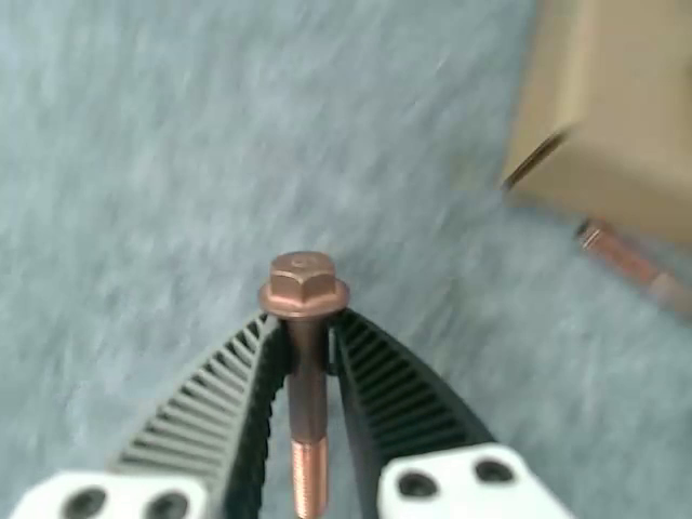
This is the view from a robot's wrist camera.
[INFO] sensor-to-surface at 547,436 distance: 15.8 cm
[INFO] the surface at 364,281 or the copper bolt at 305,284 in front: The copper bolt at 305,284
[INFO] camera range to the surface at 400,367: 10.4 cm
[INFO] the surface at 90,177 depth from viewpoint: 17.0 cm
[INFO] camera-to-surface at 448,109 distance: 19.0 cm
